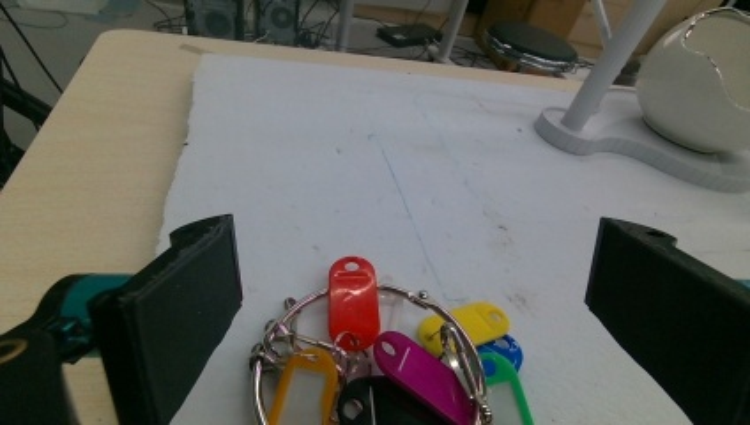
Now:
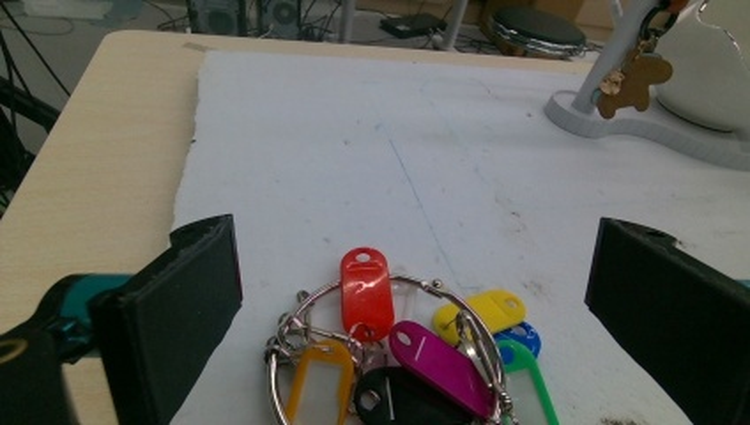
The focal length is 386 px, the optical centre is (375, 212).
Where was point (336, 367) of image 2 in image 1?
[321, 375]
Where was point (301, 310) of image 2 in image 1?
[287, 318]
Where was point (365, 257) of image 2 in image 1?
[353, 266]
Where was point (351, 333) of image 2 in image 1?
[336, 342]
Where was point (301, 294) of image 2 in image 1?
[288, 301]
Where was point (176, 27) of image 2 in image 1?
[172, 26]
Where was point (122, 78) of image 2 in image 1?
[117, 78]
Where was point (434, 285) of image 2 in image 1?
[420, 296]
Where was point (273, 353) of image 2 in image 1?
[258, 359]
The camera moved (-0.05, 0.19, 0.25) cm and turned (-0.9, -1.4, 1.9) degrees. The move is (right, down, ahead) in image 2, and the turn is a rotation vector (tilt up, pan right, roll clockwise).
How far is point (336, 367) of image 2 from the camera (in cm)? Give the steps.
Match in image 1: (321, 375)
Lens distortion: small
Without the rotation = (321, 375) rotated by (0.9, 1.4, -1.9) degrees = (336, 369)
Shift in y = 369 − 367 = 2 px, too small to triangulate
Depth by eye ≈ 14.1 cm
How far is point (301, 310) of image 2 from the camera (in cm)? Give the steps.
Match in image 1: (287, 318)
Lens distortion: small
Without the rotation = (287, 318) rotated by (0.9, 1.4, -1.9) degrees = (301, 314)
Shift in y = 314 − 310 = 4 px, too small to triangulate
Depth by eye ≈ 16.5 cm
